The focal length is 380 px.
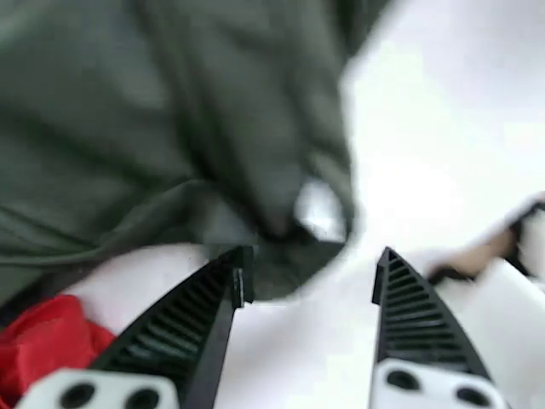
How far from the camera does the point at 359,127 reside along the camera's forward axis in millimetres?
157

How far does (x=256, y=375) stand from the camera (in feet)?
0.720

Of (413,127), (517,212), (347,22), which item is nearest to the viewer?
(347,22)

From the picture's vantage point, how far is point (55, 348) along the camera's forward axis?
5.13 inches

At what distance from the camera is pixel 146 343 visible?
0.287 feet

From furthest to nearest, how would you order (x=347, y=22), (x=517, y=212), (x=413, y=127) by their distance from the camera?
(x=517, y=212) → (x=413, y=127) → (x=347, y=22)

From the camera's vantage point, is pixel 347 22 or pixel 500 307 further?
pixel 500 307

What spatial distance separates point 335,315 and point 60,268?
0.135m

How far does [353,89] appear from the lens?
0.149 meters

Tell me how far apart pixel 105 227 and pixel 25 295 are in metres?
0.050

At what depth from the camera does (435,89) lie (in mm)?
154

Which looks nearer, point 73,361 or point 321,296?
point 73,361

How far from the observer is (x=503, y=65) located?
0.154 metres

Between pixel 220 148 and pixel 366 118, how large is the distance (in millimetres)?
61

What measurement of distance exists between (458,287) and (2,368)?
8.40 inches

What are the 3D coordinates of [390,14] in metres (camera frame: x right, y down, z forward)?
(0.042, -0.068, 0.138)

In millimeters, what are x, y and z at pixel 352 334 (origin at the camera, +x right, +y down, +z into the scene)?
(45, 73, 218)

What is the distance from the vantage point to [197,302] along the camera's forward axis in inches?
4.12

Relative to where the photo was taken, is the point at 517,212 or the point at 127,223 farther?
the point at 517,212

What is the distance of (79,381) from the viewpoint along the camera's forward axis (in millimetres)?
73

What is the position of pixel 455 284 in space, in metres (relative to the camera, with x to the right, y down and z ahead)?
(0.097, 0.042, 0.205)

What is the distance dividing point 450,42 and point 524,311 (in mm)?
113

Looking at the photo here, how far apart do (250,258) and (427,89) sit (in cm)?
9.7
